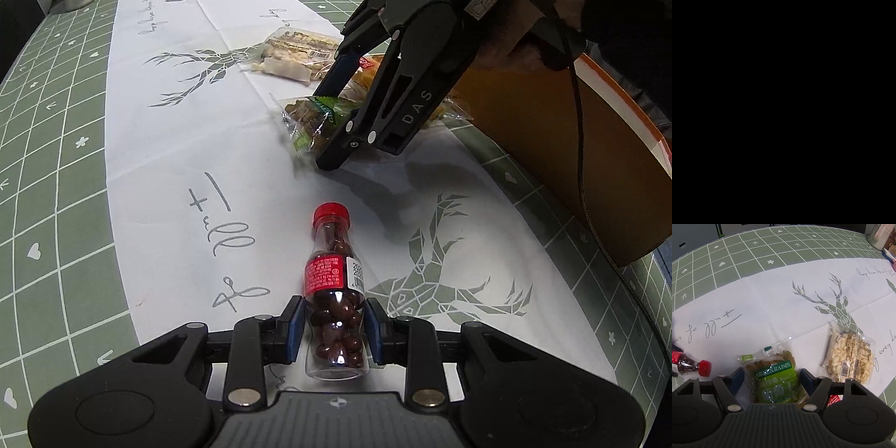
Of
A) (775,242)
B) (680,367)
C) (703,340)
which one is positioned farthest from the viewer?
(775,242)

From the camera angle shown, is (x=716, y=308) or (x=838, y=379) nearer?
(x=838, y=379)

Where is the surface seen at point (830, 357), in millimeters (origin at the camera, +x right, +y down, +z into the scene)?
(61, 27, 159)

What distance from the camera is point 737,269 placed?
21.9 centimetres

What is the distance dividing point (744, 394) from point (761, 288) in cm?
16.7

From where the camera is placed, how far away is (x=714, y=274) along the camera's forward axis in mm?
212

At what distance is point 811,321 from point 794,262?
14.1cm

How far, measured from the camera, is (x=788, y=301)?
20.2cm

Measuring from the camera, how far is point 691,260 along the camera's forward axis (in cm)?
23.1

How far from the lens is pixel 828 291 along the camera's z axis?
0.219 m

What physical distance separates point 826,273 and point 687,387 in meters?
0.284

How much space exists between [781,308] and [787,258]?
13.6 cm

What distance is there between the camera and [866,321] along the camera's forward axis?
207 millimetres

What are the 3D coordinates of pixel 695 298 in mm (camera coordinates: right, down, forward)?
(-162, -71, 189)

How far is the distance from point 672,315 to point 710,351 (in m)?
0.123

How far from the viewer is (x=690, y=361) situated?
0.437 ft

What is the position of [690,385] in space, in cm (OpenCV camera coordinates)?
(-6.4, 3.4, 6.7)

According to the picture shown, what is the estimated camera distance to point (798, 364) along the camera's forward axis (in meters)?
0.169

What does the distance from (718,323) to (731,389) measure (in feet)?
0.377

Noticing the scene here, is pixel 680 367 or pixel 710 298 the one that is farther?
pixel 710 298

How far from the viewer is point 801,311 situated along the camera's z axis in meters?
0.197

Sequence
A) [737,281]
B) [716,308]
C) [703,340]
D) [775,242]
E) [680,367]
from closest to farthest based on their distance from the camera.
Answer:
[680,367], [703,340], [716,308], [737,281], [775,242]

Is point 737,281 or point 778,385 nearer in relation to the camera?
point 778,385
